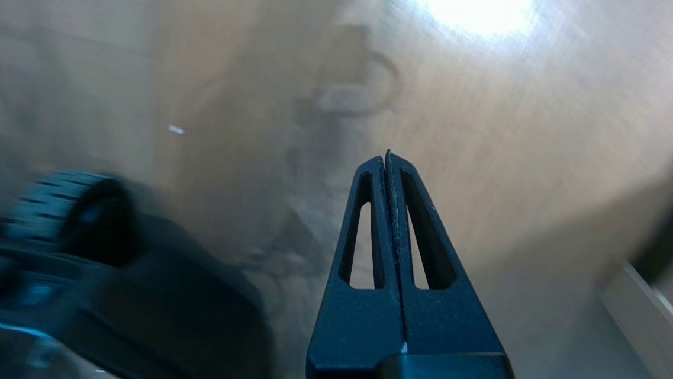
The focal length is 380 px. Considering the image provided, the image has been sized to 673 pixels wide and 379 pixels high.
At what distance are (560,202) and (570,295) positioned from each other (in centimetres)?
14.3

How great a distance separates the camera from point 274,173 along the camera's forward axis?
1.574 feet

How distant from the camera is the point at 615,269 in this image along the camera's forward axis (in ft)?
1.542

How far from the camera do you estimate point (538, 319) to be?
53.1cm

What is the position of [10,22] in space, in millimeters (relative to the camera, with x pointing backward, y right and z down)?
(-426, -363, -186)

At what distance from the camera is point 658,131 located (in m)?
0.391

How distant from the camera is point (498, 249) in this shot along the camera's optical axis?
49.9 cm

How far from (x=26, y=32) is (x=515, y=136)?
22.23 inches

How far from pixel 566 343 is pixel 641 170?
0.274 meters

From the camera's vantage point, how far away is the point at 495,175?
0.450 metres

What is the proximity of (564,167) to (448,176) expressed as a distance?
136mm

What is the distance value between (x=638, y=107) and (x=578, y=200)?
122mm

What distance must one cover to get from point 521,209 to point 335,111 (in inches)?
10.41

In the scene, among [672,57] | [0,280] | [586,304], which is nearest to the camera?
[0,280]

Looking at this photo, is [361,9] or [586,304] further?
[586,304]

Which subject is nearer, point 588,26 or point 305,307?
point 588,26

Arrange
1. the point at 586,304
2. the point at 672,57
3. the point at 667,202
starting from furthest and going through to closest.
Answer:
the point at 586,304 > the point at 667,202 > the point at 672,57

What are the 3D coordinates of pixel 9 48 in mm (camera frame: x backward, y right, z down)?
(-440, -375, -162)

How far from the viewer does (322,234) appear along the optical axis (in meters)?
0.517

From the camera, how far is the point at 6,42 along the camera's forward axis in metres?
0.437

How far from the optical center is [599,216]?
0.447 meters

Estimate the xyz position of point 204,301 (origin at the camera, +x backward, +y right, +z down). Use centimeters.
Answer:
(-46.8, -16.2, 13.6)

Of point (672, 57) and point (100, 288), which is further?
point (672, 57)
